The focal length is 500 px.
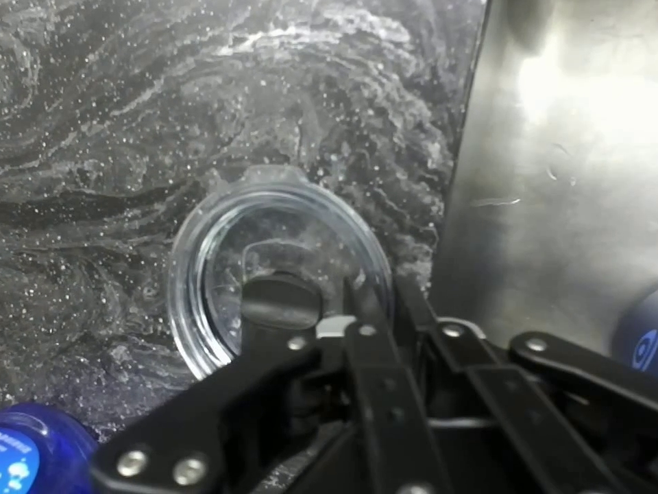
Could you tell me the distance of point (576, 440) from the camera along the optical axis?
83mm

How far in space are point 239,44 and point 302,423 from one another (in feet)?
0.468

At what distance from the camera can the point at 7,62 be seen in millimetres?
235

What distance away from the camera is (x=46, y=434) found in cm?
24.1

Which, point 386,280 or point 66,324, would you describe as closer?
point 386,280

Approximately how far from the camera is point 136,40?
0.208 metres

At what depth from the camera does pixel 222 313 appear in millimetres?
216

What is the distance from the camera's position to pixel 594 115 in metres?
0.279

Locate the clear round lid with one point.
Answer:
(279, 230)

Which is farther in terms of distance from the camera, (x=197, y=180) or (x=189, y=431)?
(x=197, y=180)

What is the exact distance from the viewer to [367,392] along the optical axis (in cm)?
9.6

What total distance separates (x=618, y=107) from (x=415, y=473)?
0.267m

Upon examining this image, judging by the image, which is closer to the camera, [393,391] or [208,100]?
[393,391]

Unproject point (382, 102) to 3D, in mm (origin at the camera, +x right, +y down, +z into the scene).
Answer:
(18, -50, 177)

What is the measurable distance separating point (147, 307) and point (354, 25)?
14.8 centimetres

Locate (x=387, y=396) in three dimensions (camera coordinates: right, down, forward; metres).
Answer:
(0.011, 0.028, 0.095)

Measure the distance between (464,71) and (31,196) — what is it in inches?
8.23

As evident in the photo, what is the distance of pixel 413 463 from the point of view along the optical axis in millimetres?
75
